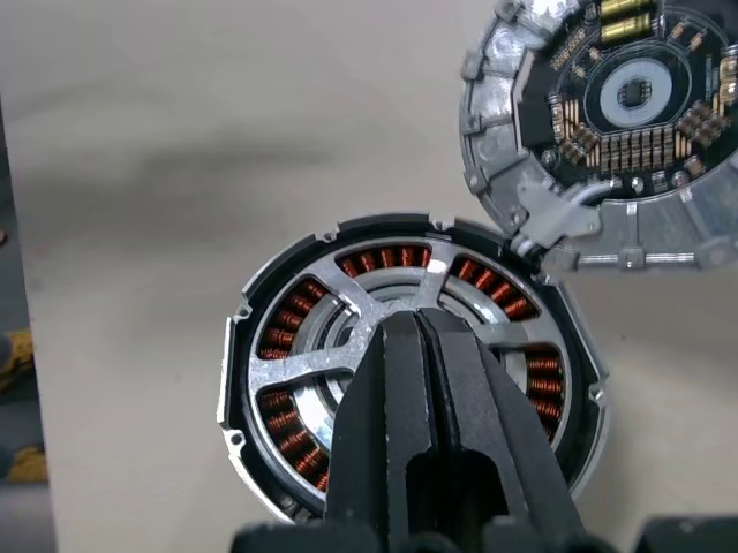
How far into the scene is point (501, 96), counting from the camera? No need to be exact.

11 cm

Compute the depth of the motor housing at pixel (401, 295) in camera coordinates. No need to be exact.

12 cm

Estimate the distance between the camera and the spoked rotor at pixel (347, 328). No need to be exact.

11 cm

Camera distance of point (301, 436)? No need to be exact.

10 cm

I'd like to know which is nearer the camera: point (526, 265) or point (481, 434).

point (481, 434)

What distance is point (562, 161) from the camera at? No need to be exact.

11 cm

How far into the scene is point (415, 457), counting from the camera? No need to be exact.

6 cm

